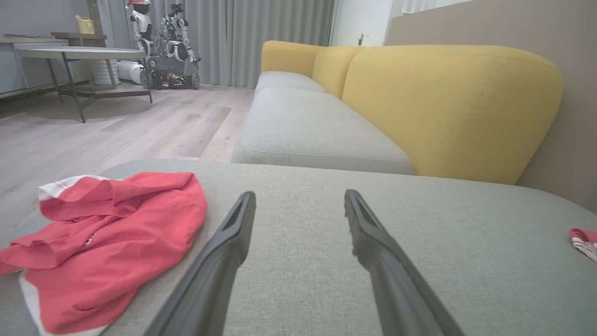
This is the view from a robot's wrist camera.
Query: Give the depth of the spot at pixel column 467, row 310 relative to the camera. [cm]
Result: Roughly 22.2 cm.
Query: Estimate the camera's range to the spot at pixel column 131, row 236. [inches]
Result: Roughly 8.3 in.
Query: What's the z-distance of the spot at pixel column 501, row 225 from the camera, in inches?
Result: Roughly 13.8 in.
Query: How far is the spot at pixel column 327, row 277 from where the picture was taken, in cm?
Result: Roughly 23.8 cm.
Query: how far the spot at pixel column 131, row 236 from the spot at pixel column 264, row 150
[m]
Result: Roughly 0.446 m.
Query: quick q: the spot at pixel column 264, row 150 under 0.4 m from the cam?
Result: No.
